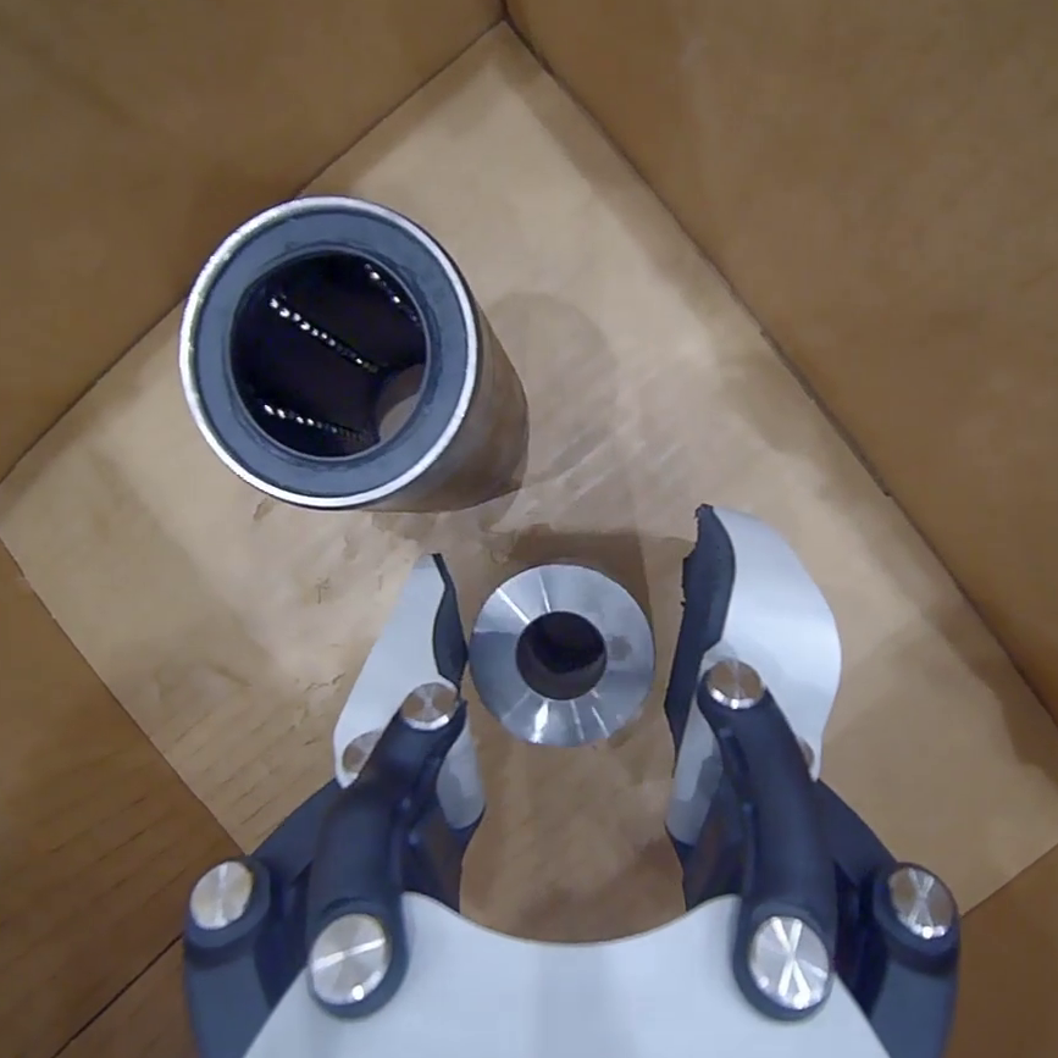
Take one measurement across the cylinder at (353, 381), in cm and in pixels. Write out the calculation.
Actual size ≈ 4.9 cm
Endpoints: (353, 199), (353, 507)
Apparent size = 507 − 199 = 308 px
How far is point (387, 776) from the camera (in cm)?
7.4
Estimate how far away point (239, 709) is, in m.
0.17
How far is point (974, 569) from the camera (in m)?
0.14
